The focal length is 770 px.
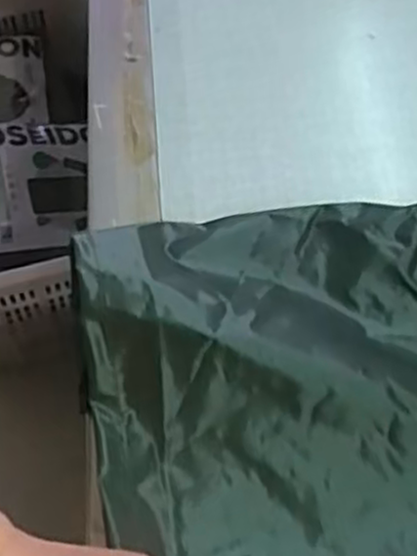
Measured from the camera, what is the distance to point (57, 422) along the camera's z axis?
1258mm

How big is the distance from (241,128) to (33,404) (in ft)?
2.68

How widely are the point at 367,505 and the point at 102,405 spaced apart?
0.496ft

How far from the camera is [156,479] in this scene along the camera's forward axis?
1.393 ft

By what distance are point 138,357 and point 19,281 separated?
56.1 cm

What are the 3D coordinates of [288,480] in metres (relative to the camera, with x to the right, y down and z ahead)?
(0.041, 0.106, 0.434)

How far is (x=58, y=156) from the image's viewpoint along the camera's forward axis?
3.712 feet

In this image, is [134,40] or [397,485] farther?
[134,40]

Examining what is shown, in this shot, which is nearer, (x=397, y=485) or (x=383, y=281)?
(x=397, y=485)

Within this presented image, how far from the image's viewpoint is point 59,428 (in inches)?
49.63

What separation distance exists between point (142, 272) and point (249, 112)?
17.7cm

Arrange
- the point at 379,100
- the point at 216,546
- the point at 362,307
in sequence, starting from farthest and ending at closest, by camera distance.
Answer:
the point at 379,100, the point at 362,307, the point at 216,546

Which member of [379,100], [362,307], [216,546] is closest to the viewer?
[216,546]

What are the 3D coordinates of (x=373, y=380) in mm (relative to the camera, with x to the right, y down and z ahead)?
(88, 54, 444)

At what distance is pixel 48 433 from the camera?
1261 mm

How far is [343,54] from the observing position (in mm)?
600

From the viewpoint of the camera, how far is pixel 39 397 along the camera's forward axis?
1.25 m

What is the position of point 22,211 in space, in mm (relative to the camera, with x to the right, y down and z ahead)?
(-268, -95, 1093)

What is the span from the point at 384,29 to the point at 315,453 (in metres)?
0.35

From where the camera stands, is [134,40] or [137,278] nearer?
[137,278]

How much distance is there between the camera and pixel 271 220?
506 millimetres

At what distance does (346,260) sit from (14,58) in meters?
0.92

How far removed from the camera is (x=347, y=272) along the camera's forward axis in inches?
19.53
